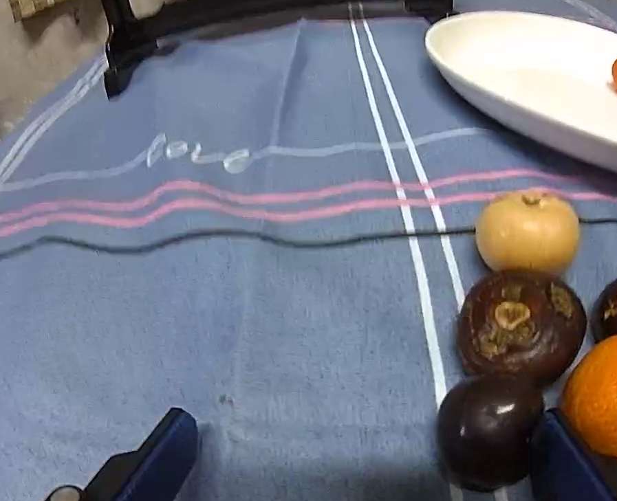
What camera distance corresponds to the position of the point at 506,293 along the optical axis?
0.12 m

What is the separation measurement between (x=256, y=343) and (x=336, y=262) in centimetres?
4.6

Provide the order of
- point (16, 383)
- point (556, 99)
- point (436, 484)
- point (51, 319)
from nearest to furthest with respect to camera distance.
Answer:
point (436, 484) < point (16, 383) < point (51, 319) < point (556, 99)

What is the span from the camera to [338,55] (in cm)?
33.1

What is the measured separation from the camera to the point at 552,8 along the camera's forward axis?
39.9 cm

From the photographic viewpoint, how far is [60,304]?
169 mm

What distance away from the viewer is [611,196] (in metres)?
0.17

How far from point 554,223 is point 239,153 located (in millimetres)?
166

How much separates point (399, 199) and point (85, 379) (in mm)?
153

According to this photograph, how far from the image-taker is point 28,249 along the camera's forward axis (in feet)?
0.66

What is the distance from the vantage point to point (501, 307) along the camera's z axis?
0.395 feet

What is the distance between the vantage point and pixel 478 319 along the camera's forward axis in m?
0.12

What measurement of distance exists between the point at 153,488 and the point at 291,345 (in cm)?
7.0

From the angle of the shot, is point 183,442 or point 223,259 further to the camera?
point 223,259

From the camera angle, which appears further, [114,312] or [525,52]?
[525,52]

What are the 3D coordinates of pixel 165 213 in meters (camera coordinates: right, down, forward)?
(-0.071, -0.019, 0.200)

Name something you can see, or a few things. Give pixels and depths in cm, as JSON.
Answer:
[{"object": "bench", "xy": [225, 337], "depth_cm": 14.7}, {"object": "dark plum-like fruit", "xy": [491, 433], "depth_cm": 9.1}]

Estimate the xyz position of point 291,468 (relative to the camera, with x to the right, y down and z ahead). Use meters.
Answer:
(-0.006, 0.062, 0.111)
